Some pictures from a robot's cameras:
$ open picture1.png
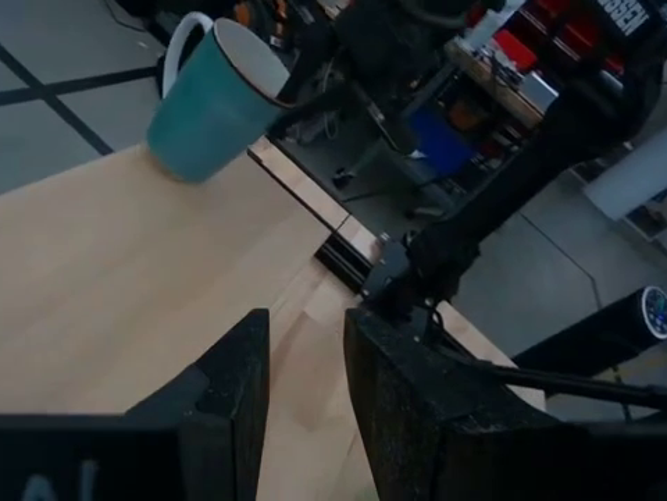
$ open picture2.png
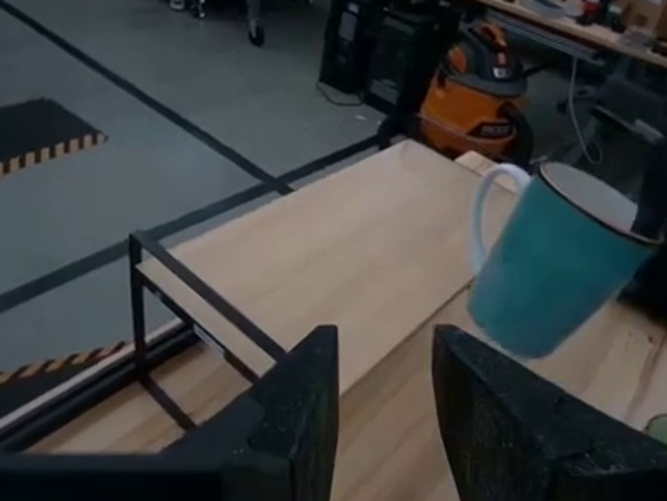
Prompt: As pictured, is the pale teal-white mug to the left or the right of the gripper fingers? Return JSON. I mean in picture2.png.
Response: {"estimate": "right"}

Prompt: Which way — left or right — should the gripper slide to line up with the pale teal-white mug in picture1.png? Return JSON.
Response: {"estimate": "left"}

